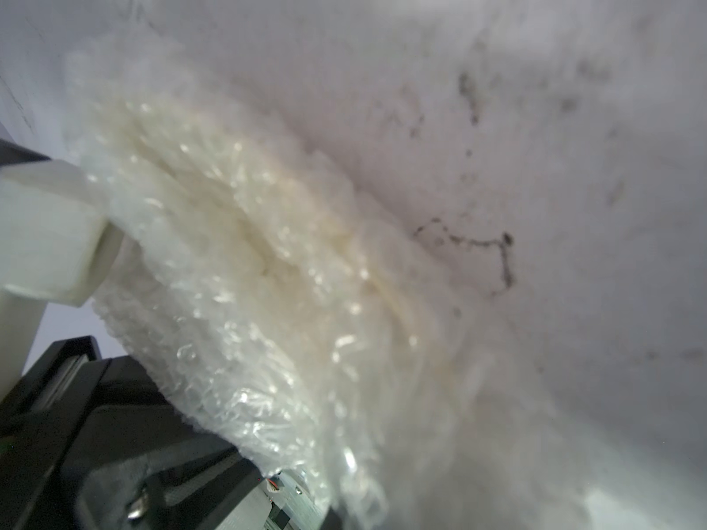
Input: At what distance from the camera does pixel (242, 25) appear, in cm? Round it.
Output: 7 cm
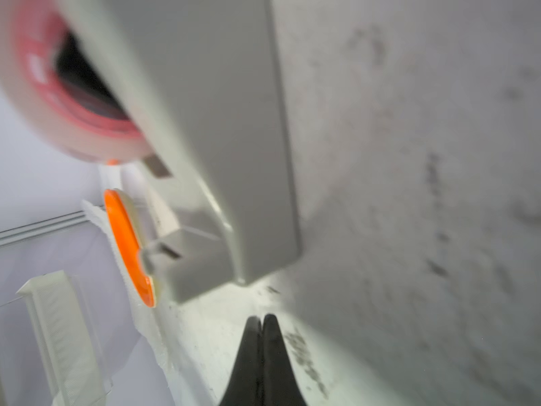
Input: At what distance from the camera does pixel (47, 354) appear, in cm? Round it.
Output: 53 cm
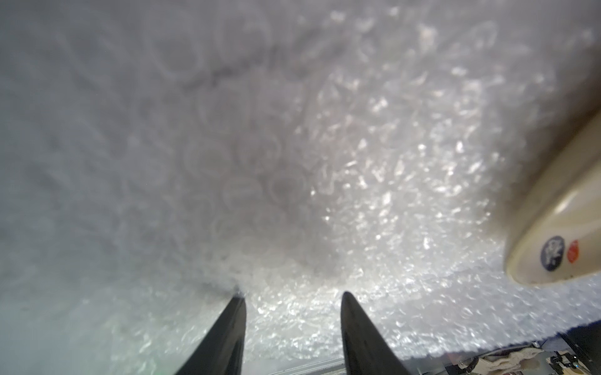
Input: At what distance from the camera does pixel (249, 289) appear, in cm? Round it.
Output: 9 cm
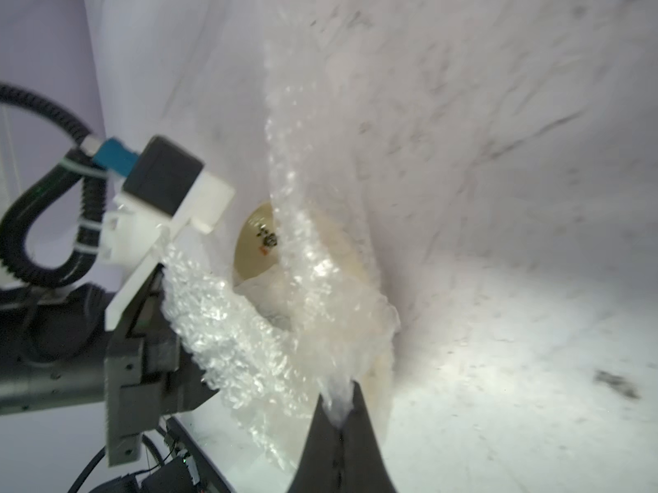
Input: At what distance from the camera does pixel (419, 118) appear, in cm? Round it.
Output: 14 cm
